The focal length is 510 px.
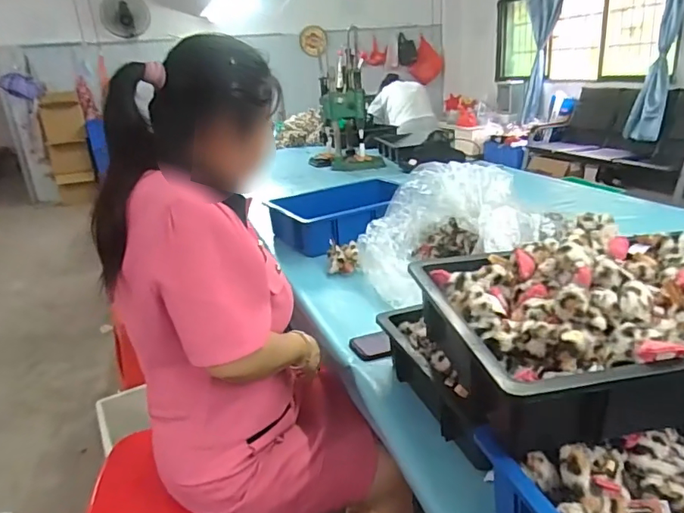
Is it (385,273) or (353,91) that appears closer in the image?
(385,273)

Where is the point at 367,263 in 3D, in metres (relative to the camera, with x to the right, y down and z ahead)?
(0.060, 0.017, 1.206)

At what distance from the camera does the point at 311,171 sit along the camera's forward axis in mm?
2775

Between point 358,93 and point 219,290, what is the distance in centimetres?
204.5

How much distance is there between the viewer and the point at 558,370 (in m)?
0.520

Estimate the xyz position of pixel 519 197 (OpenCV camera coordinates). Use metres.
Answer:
(0.760, -0.251, 2.175)

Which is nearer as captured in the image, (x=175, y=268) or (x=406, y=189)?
(x=175, y=268)

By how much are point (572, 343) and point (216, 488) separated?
636 mm

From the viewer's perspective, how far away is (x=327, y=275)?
1.276m

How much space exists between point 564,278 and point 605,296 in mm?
92

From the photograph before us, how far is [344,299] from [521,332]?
63.3cm

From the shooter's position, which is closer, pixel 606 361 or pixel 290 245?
pixel 606 361

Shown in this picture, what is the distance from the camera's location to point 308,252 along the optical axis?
1.430 m

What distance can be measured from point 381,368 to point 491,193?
18.16 inches

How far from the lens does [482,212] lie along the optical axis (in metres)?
1.010

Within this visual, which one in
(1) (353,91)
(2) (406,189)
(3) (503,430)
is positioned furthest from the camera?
(1) (353,91)

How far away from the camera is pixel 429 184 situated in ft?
4.295

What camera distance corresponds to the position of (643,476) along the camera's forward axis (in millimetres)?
537

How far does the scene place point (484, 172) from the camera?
3.862ft

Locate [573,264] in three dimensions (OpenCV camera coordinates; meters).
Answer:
(0.285, 0.010, 0.626)

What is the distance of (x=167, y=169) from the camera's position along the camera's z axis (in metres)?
0.762

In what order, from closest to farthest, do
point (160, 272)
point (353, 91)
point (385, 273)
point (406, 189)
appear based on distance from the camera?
1. point (160, 272)
2. point (385, 273)
3. point (406, 189)
4. point (353, 91)

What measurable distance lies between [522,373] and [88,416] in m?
2.068
